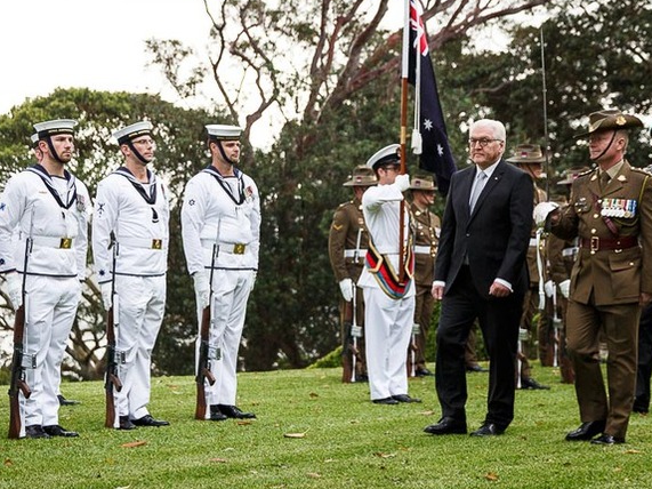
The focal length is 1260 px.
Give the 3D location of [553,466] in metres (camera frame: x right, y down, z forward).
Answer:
(1.28, 1.25, 7.04)

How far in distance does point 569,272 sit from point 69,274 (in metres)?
6.61

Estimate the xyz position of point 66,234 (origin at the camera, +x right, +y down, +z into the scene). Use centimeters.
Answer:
(-192, -7, 945)

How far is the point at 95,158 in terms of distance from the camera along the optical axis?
24352 mm

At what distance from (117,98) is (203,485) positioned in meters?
19.0

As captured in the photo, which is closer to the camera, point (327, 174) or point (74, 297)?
point (74, 297)

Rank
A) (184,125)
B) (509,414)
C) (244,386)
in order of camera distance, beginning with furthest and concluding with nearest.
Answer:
(184,125), (244,386), (509,414)

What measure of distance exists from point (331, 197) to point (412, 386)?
11.8m

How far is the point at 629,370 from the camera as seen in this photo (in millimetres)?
8061

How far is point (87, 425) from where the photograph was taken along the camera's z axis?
32.7ft

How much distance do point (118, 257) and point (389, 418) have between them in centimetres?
242

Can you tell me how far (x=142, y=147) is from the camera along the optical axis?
989cm

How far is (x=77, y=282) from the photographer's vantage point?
9.57m

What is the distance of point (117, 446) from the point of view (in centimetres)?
844

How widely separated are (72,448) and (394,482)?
2.66 m

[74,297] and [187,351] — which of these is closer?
[74,297]

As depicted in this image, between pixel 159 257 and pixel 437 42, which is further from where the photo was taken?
pixel 437 42

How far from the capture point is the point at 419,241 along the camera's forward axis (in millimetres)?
15056

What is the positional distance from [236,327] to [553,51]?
62.8 feet

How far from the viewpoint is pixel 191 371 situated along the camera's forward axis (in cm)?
2535

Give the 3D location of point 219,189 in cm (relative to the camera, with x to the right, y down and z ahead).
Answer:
(-85, -45, 1022)

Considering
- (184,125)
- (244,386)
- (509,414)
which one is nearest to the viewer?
(509,414)

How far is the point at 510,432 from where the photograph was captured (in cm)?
869
